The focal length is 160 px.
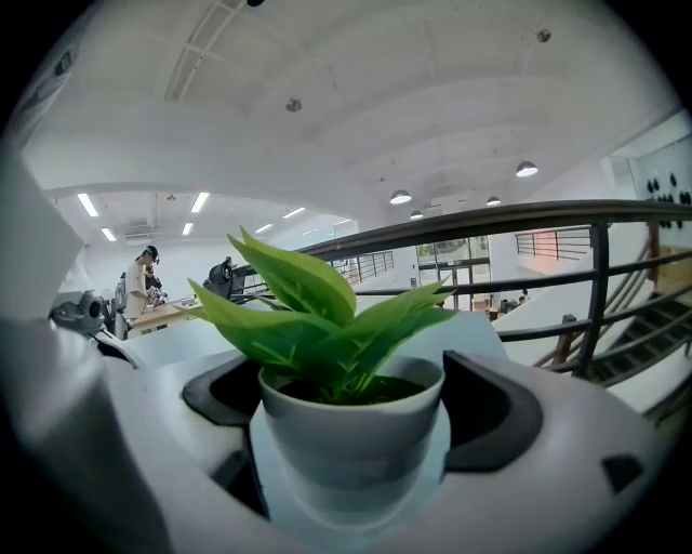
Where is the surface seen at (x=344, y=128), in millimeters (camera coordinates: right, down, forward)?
(-148, -3016, 2704)

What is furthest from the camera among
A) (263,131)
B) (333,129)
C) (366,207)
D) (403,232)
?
(366,207)

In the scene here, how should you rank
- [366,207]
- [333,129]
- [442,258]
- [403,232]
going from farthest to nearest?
[442,258]
[366,207]
[333,129]
[403,232]

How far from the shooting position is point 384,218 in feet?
22.23

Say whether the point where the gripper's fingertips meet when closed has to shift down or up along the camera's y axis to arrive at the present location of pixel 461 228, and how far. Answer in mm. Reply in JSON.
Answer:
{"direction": "up", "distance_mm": 186}

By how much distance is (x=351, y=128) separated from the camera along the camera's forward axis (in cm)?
273.2

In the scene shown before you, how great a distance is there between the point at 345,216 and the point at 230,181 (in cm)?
316.8

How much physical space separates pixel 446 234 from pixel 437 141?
4.44m

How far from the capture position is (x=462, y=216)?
411mm

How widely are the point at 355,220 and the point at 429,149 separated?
2965 mm

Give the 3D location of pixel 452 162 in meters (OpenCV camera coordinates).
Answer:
(2.970, -3.273, 3.789)

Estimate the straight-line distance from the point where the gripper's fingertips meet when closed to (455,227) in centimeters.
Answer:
48.4

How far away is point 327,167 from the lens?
11.732 feet

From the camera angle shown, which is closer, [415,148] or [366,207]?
[415,148]

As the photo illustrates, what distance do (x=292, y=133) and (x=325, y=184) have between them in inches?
54.15

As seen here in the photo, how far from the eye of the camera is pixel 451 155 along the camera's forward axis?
11.417ft

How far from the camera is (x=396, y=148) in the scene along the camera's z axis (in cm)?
341.9

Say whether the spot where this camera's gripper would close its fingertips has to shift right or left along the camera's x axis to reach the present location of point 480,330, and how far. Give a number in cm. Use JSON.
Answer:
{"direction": "right", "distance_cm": 26.1}

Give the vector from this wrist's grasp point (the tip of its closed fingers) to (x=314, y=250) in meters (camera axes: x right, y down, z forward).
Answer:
(-0.157, -0.157, 0.594)

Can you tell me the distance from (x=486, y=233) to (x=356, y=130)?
3800mm

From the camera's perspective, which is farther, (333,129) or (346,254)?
(333,129)

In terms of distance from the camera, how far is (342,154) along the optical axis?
11.527ft

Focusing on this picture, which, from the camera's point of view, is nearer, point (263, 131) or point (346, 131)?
point (263, 131)

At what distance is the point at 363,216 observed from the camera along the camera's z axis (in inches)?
210.76

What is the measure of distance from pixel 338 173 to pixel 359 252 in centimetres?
432.1

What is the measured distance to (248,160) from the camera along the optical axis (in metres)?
1.99

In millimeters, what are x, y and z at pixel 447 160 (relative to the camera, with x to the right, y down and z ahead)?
(2740, -3253, 3721)
